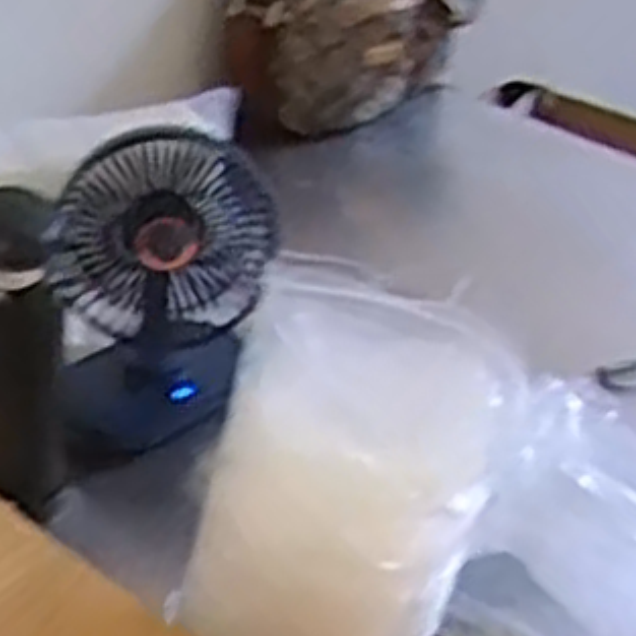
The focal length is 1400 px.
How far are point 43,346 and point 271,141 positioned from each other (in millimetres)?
624

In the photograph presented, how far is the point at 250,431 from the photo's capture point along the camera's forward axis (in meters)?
0.71

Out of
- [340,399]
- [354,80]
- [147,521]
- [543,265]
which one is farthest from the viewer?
[543,265]

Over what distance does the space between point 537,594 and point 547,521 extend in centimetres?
5.0

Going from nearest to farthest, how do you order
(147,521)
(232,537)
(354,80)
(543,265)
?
1. (232,537)
2. (147,521)
3. (354,80)
4. (543,265)

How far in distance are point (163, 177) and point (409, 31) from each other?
553 mm

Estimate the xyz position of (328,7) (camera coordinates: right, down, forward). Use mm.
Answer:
(11, -309, 1372)

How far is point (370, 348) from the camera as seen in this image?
0.68 metres

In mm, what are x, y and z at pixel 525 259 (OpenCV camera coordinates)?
(238, -68, 1619)

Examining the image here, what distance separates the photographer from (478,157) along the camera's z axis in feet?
5.22

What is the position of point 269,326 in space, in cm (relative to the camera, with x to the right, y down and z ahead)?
(-2.4, 0.4, 68.6)

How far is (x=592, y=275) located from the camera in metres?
1.59

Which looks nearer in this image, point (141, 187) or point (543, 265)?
point (141, 187)

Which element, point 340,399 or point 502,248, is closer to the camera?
point 340,399

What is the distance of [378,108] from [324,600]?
806mm

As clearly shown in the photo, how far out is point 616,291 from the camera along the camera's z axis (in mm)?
1569

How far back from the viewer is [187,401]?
97.5 centimetres

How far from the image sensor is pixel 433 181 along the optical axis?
1550 millimetres

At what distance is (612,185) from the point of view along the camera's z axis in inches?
59.83

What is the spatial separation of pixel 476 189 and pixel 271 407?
953 mm

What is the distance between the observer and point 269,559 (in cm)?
72.9

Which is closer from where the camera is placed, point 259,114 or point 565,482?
point 565,482

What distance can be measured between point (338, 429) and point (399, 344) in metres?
0.06
